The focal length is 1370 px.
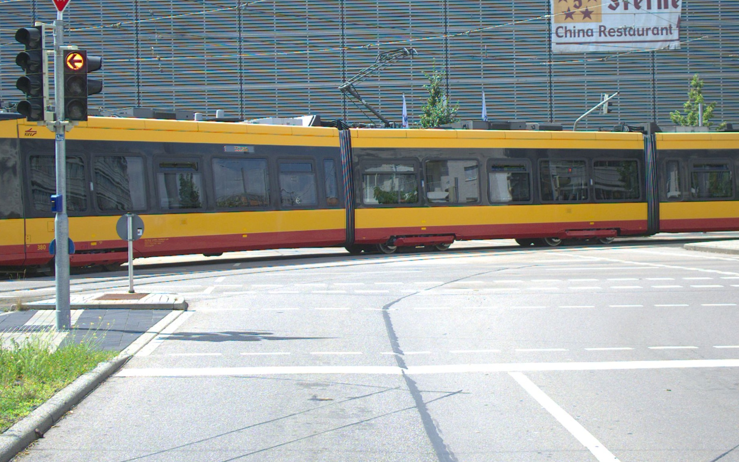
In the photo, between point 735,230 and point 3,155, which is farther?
point 735,230

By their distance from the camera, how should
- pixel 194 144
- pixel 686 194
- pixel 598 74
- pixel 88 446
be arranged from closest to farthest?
pixel 88 446, pixel 194 144, pixel 686 194, pixel 598 74

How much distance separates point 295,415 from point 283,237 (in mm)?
23365

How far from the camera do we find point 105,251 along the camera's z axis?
29.1 metres

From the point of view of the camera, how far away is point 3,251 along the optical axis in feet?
88.4

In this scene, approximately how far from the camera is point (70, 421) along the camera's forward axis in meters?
9.36

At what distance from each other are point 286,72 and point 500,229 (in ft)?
116

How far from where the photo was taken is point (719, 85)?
7135 cm

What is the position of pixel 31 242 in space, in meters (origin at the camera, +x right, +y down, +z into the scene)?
(-6.73, 0.22, 27.32)

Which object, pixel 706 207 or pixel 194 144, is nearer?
pixel 194 144

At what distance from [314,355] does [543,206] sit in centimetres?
2591

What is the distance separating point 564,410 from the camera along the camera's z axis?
33.5ft

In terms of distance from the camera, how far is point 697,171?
137ft

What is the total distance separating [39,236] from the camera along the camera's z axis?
27.5 meters

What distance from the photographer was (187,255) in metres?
30.8

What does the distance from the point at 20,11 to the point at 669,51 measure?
111 ft

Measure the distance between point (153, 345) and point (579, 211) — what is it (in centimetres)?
2658

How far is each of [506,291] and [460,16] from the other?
5069cm

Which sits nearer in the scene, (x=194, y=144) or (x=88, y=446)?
(x=88, y=446)

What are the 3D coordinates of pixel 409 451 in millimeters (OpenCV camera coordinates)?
(255, 1387, 8683)

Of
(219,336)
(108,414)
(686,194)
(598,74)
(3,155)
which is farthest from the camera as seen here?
(598,74)

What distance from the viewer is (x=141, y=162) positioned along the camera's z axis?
3323 cm

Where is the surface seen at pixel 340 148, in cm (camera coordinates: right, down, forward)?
(-75, -211, 3516)
